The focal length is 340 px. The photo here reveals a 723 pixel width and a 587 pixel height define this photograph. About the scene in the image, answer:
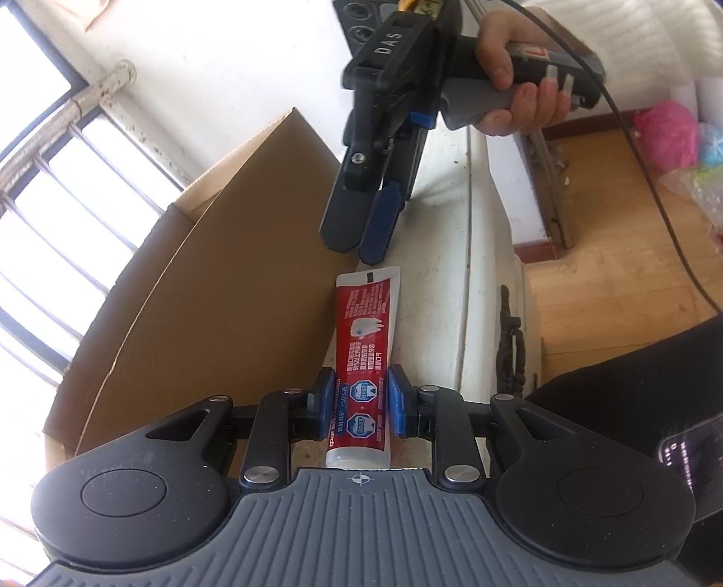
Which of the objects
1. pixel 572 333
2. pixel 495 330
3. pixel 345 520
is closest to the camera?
pixel 345 520

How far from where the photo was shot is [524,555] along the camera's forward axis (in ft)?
0.126

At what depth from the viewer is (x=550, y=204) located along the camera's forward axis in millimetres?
773

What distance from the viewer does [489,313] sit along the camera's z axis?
192 millimetres

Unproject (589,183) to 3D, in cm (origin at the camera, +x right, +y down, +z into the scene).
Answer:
(76.0, -38.1, 89.1)

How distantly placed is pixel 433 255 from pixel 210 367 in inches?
6.28

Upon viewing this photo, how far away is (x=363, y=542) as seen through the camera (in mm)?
45

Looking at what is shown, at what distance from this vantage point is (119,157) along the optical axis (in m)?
0.710

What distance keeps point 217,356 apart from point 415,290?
13.0 centimetres

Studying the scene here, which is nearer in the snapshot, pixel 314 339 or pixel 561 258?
pixel 314 339

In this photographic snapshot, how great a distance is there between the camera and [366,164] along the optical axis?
0.156 meters

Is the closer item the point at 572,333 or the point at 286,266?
the point at 286,266

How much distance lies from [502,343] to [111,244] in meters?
0.863

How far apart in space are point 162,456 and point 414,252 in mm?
214

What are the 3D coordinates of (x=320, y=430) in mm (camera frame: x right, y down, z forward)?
(-13, 43, 103)

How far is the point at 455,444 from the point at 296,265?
175 millimetres

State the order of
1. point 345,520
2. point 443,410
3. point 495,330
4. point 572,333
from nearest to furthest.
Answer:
point 345,520, point 443,410, point 495,330, point 572,333

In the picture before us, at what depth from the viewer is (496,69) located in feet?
0.527

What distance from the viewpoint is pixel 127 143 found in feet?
2.372

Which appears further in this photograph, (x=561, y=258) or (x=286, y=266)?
(x=561, y=258)

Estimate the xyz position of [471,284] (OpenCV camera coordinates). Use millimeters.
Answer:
(69, -8, 202)

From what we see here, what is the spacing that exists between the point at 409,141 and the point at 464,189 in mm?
67

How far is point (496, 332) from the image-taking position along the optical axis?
0.202 m
